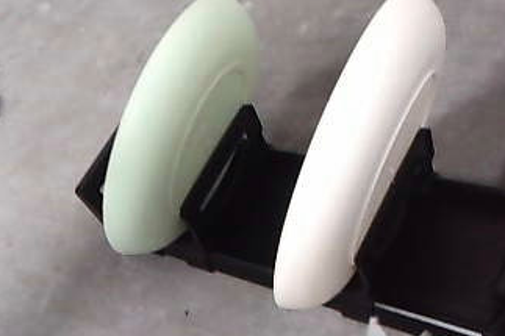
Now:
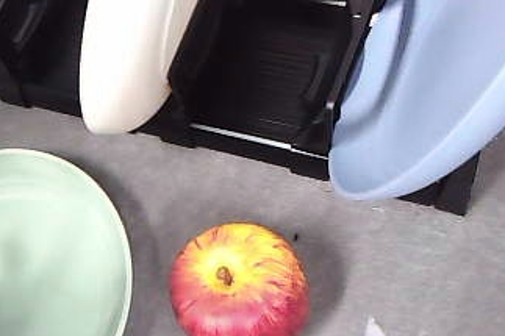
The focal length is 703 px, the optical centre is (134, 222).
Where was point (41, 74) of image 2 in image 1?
[227, 243]
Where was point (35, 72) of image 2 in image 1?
[222, 242]
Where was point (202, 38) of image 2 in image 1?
[389, 223]
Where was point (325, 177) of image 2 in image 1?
out of view
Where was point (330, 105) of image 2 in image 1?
out of view
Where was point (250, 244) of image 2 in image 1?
out of view
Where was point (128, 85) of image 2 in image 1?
[320, 267]
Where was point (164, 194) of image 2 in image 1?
out of view
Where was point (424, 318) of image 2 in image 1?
out of view
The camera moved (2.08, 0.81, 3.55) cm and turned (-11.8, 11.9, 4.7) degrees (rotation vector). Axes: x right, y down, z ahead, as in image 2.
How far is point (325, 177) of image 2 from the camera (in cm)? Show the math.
In image 1: out of view, so can't triangulate
Depth ~ 42.3 cm
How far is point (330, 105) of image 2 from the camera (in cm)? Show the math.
In image 1: out of view, so can't triangulate
Depth ~ 35.7 cm
